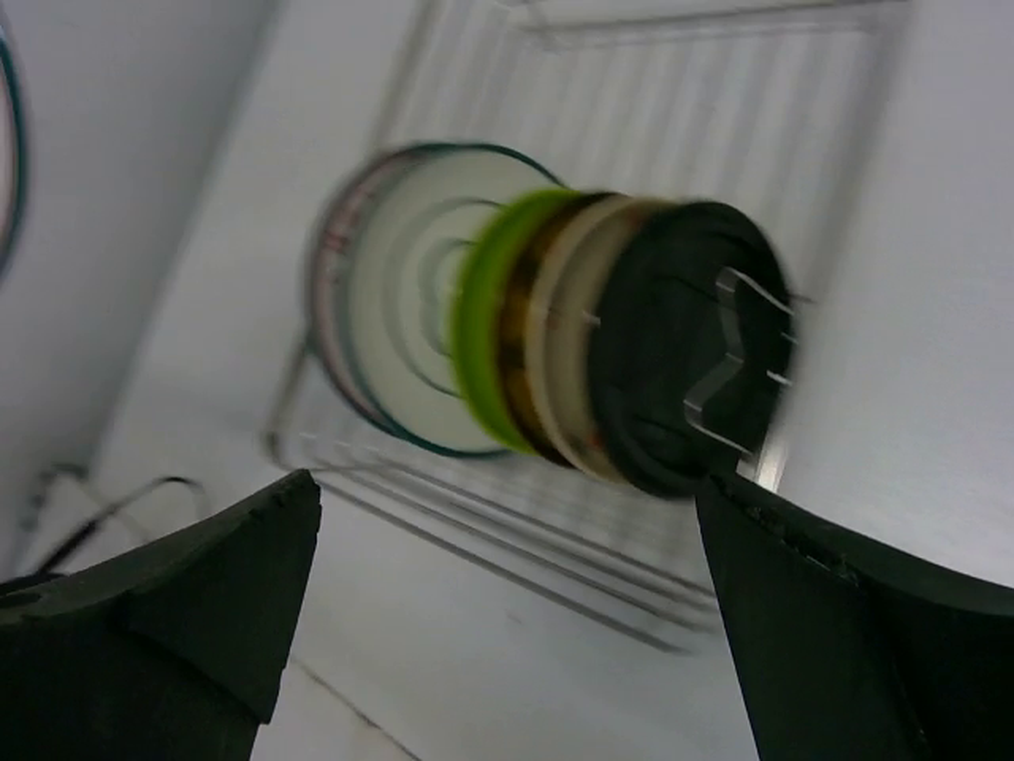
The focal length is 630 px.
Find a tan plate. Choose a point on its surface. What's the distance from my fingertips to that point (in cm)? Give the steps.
Where the fingertips would meet: at (506, 482), depth: about 14.9 cm
Tan plate: at (575, 270), depth: about 29.1 cm
Forward = object depth - fingertip depth = 29.1 - 14.9 = 14.2 cm
Right of the fingertips: about 3.1 cm
Down from the fingertips: about -7.7 cm
Straight-line distance = sqrt(forward^2 + right^2 + down^2) = sqrt(14.2^2 + 3.1^2 + (-7.7)^2) = 16.4 cm
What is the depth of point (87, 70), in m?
0.686
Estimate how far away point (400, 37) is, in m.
0.606
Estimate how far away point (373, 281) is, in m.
0.325
